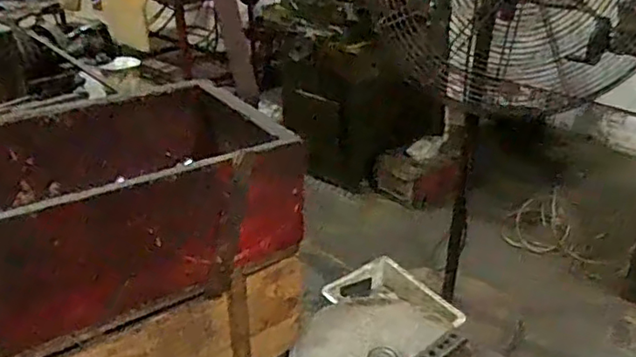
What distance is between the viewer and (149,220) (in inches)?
23.04

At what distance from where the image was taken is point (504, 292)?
2.06 m

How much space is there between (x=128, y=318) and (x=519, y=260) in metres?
1.96

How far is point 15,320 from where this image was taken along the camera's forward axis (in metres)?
0.54

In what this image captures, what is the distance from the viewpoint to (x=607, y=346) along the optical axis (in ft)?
6.05

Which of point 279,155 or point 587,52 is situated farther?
point 587,52

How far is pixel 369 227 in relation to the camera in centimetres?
264.2

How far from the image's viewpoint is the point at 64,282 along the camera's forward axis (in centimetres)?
55.8

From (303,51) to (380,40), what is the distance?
0.34 meters

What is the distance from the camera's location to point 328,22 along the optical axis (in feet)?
8.11

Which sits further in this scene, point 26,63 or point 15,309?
point 26,63

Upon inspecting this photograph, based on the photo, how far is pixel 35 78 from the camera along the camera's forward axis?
1.24m

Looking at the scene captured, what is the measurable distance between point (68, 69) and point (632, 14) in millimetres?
1694

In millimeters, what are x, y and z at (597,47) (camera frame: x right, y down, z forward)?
(1000, -467, 2074)

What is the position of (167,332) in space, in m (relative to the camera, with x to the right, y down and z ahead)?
(-0.167, 0.172, 0.652)

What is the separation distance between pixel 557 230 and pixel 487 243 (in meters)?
0.30

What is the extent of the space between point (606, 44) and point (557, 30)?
0.599ft

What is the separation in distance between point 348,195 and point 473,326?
963 mm

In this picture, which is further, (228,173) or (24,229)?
(228,173)

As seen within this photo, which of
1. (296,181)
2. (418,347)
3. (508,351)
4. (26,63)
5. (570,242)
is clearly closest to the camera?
(418,347)

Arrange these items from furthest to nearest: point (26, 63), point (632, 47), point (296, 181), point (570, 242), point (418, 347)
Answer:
point (570, 242) → point (632, 47) → point (26, 63) → point (296, 181) → point (418, 347)

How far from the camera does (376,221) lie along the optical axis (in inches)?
104.73

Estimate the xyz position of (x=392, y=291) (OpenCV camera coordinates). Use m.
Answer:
(0.117, 0.177, 0.905)
